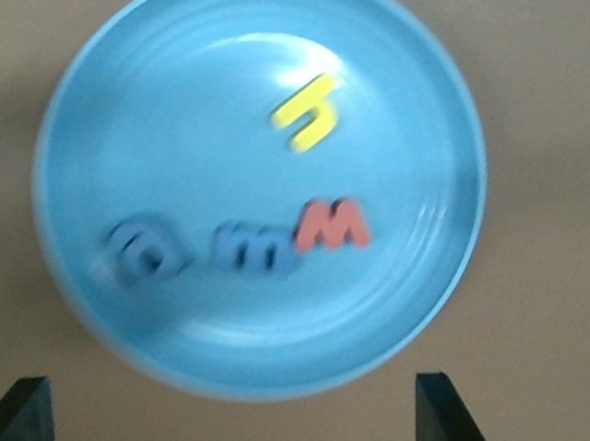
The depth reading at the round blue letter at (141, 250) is 0.29 m.
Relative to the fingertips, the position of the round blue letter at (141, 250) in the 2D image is higher.
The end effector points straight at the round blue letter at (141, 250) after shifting 0.05 m left and 0.00 m up.
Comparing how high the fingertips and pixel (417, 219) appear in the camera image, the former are lower.
